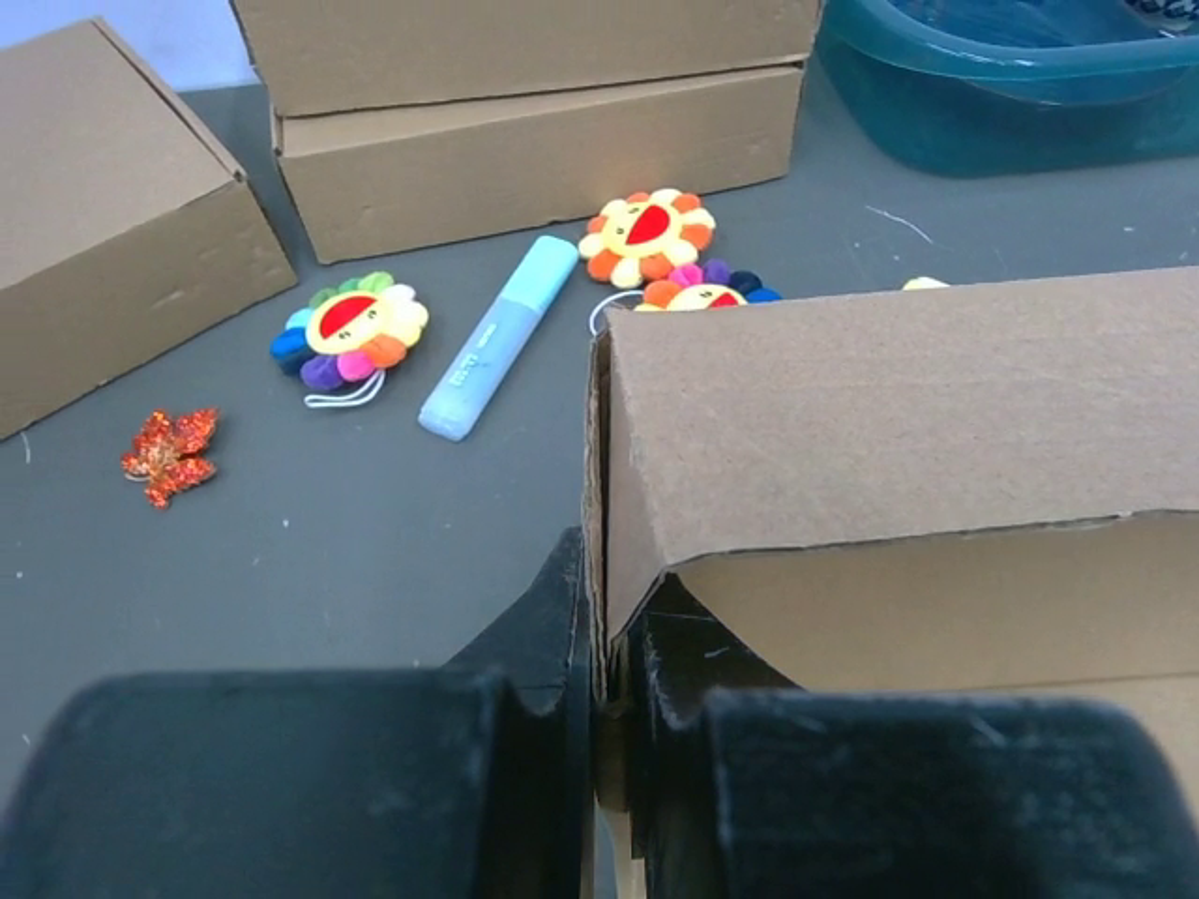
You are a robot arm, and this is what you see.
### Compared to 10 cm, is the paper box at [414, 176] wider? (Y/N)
N.

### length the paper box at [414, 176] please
25.6 cm.

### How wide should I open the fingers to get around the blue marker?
2.3 cm.

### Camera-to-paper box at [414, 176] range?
35.4 cm.

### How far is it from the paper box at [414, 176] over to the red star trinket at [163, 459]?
17.3 cm.

